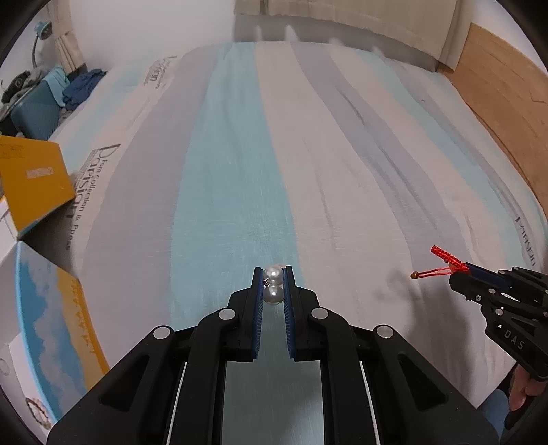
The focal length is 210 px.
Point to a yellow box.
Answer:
(31, 181)

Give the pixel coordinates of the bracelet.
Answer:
[447,256]

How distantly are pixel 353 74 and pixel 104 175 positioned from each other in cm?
78.9

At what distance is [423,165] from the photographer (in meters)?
0.336

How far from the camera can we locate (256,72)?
1.709 ft

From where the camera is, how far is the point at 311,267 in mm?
221

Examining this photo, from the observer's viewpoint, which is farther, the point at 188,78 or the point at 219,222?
the point at 188,78

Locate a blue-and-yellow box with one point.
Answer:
[51, 325]

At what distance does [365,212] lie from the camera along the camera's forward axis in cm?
26.3

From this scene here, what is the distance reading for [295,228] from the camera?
0.246 m

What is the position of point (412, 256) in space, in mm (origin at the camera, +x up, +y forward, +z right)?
(-42, 229, 183)

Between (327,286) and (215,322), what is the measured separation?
0.540 feet

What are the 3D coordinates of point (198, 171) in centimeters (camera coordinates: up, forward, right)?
(8.0, 29.4, -10.9)

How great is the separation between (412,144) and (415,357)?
482mm

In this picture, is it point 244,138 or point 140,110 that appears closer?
point 244,138

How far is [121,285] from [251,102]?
43.5 cm

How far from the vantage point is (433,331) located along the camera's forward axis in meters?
0.179

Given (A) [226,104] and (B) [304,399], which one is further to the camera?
(A) [226,104]

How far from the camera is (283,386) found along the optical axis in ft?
0.515

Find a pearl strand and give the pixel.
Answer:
[273,287]

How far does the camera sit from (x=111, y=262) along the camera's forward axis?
0.209 m
